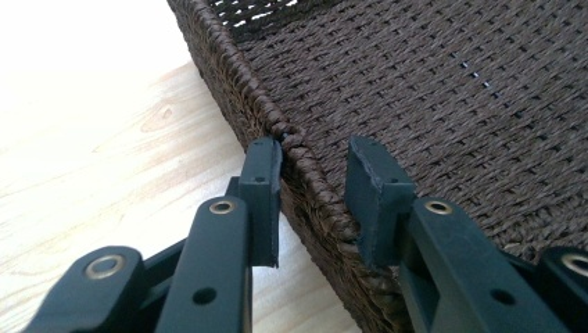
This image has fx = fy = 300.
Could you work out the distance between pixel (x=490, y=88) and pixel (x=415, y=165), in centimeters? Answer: 9.7 centimeters
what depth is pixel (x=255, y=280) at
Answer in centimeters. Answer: 19.1 centimeters
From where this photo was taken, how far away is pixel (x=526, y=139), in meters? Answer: 0.213 meters
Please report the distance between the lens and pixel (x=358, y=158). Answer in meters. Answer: 0.095 meters
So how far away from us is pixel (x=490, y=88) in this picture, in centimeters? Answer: 23.3 centimeters
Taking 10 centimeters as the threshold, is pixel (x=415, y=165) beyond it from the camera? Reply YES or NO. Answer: YES
